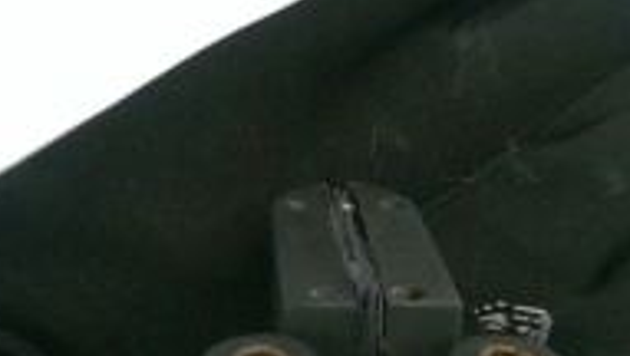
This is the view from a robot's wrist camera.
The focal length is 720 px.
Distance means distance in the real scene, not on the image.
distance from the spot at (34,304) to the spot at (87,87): 5 cm.
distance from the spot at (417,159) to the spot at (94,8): 8 cm.
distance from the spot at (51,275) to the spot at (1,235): 1 cm.
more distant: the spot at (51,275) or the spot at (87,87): The spot at (87,87).
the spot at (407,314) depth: 8 cm.
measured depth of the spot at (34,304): 12 cm.
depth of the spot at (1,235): 12 cm.
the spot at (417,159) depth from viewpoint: 14 cm.
